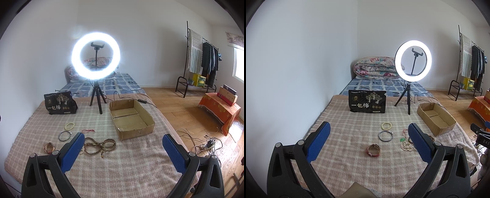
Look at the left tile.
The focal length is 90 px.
> The cardboard box near <150, 120> — how wide is it in reality?
Options: 0.187 meters | 0.094 meters | 0.047 meters | 0.372 meters
0.187 meters
> the cardboard box near <150, 120> vs the bed near <114, 87>, which is further away
Options: the bed | the cardboard box
the bed
> If you stretched a string from the cardboard box near <150, 120> straight to the bed near <114, 87>, how long would it be?
Options: 0.989 meters | 0.681 meters
0.681 meters
